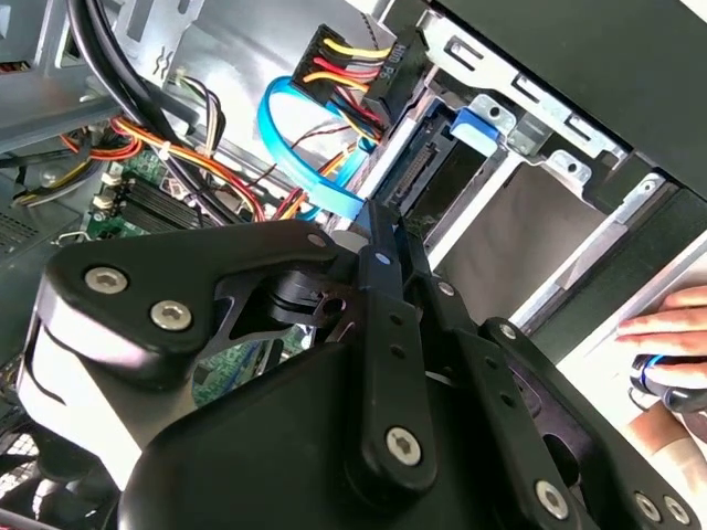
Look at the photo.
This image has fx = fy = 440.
How far is the surface at (x=97, y=127) from me, looking through this camera?
28.6 centimetres

How far is the surface at (x=402, y=126) from me, looking through this camera?
16.6 centimetres

How far is the surface at (x=326, y=433) from me, looking through this camera?
6.8 centimetres

How far is the surface at (x=699, y=361) from me, looking through this camera?
33.8 centimetres

How far is the surface at (x=591, y=334) from me, looking through this camera?
17.1 centimetres

How far is the surface at (x=357, y=166) from me, looking through this camera?
23.8 centimetres

I need the actual distance from the surface at (x=326, y=433) to the surface at (x=357, y=166), not the on-screen one.
18.7 centimetres

